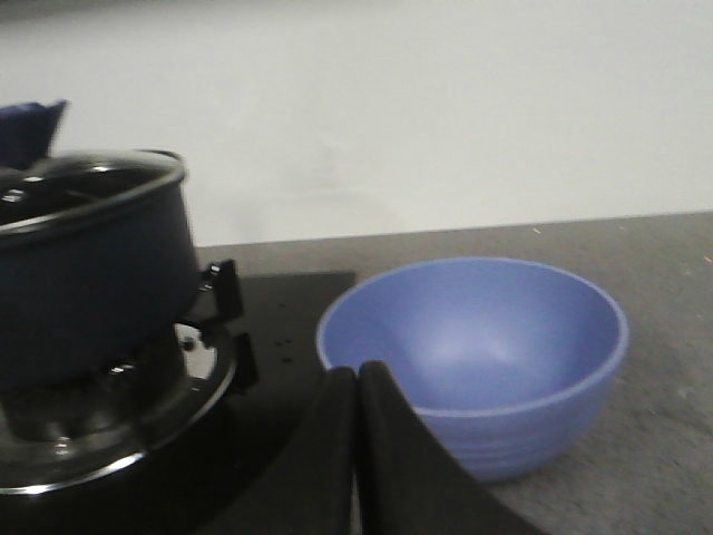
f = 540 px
What's the spatial distance between the surface at (650, 371) and the surface at (341, 235)? In cm, please. Tell me briefly.
Just about 35.2 cm.
Which has the larger depth value, the surface at (330, 425) or the surface at (137, 284)? Answer in a sentence.
My answer is the surface at (137, 284).
Range to the surface at (650, 371)? In cm, please. Answer in a sentence.
The surface at (650, 371) sits about 33.4 cm away.
In this photo, does the surface at (491, 83) lie less than 30 cm from the point the shot was taken from?
No
